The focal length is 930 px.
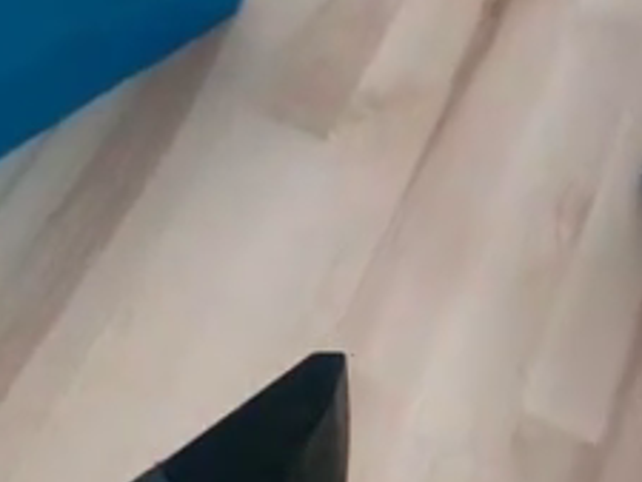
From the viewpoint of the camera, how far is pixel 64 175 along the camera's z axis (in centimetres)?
44.1

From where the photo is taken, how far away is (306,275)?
0.438 meters

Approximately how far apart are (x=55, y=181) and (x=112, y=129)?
0.038m

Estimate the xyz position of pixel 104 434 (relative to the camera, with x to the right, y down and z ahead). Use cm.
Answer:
(-8.8, 8.0, 39.4)

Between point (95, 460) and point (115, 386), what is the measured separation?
0.104 feet

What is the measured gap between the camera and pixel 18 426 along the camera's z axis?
0.391m

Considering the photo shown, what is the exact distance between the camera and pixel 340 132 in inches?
18.70

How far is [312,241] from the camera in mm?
446

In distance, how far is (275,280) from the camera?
0.435 metres

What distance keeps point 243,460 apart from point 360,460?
337 mm

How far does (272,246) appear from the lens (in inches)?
17.41

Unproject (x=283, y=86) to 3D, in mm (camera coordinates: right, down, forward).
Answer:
(-18, -79, 481)

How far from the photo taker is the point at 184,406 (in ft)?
1.324

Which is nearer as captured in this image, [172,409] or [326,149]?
[172,409]

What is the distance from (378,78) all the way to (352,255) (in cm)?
10.6

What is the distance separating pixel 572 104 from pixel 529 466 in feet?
0.680

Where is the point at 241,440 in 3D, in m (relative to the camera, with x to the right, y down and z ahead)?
(-0.007, 0.018, 0.083)

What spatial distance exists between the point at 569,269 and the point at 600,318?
29mm

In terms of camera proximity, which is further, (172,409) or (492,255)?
(492,255)

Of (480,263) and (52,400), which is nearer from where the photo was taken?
(52,400)

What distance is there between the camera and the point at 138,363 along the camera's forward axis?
408 millimetres
